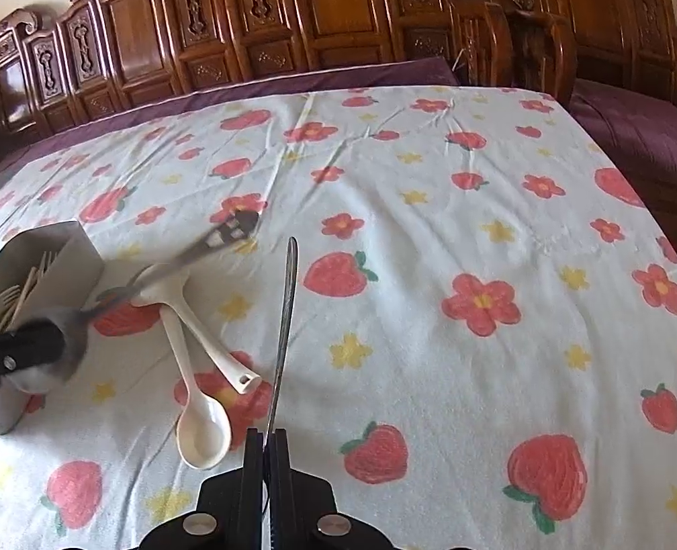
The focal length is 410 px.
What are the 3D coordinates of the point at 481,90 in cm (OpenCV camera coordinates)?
(24.0, -30.4, 60.1)

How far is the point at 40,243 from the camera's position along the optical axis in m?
0.357

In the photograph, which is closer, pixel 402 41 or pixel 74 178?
pixel 74 178

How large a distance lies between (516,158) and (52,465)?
51.6 centimetres

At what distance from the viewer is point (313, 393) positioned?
0.771 feet

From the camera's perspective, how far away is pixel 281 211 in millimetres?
384

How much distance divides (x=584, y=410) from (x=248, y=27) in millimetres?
1346

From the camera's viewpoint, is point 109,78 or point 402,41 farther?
point 109,78

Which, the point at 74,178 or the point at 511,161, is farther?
the point at 74,178

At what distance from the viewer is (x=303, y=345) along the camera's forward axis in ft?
0.863

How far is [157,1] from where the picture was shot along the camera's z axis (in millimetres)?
1108

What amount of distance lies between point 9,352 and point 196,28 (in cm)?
137.3

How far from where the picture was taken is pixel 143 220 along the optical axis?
415mm

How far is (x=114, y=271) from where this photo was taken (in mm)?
354

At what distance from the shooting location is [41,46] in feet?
3.904

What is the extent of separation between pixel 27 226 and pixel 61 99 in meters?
1.241

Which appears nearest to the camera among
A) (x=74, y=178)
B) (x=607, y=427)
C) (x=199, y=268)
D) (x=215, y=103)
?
(x=607, y=427)

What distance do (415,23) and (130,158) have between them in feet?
3.121

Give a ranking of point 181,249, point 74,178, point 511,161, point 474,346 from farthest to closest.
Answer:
point 74,178 → point 511,161 → point 181,249 → point 474,346

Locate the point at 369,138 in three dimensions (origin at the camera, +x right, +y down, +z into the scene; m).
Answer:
(0.042, -0.165, 0.482)

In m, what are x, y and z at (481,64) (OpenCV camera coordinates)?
(0.323, -0.458, 0.776)

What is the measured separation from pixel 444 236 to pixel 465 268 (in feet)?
0.134

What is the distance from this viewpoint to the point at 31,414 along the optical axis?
0.238 metres
